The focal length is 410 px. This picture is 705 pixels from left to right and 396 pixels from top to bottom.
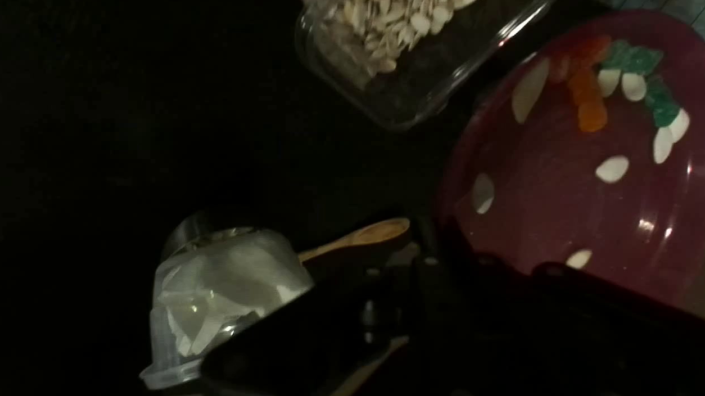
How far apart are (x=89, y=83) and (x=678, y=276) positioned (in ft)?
1.204

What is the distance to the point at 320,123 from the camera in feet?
1.261

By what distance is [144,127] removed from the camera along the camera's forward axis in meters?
0.316

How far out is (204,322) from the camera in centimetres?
31.0

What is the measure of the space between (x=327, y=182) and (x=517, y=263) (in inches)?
11.19

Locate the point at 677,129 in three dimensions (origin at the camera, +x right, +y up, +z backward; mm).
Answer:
(153, 32, -194)

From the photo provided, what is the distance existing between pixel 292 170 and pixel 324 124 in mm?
61

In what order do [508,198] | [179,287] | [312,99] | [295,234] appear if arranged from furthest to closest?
[295,234]
[312,99]
[179,287]
[508,198]

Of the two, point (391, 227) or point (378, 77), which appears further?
point (391, 227)

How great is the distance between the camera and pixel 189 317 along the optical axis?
309 mm

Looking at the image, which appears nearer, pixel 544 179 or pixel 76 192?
pixel 544 179

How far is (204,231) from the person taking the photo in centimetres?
35.3

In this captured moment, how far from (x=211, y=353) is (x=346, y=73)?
0.768 feet

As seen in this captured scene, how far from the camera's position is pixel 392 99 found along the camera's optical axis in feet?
1.115

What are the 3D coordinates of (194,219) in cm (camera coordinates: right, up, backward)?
(-14.2, -1.9, -37.2)

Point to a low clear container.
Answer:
(434, 73)

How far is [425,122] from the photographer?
445 mm

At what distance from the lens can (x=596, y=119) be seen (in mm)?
188
